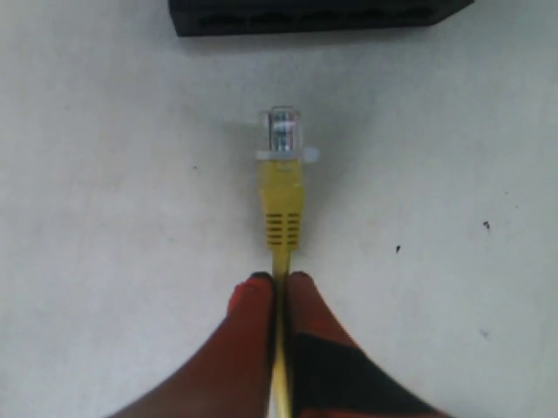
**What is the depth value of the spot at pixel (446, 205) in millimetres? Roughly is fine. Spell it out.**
one hundred forty-five millimetres

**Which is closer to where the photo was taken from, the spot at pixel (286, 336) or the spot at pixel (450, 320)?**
the spot at pixel (286, 336)

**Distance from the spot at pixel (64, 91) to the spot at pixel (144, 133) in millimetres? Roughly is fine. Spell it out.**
twenty-five millimetres

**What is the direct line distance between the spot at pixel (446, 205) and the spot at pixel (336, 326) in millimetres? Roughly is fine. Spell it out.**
seventy-six millimetres

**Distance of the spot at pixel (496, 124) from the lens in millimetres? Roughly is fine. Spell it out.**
one hundred forty-four millimetres

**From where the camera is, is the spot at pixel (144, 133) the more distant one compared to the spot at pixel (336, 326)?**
yes

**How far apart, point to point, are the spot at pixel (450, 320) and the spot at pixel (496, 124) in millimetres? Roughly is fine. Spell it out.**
sixty-eight millimetres

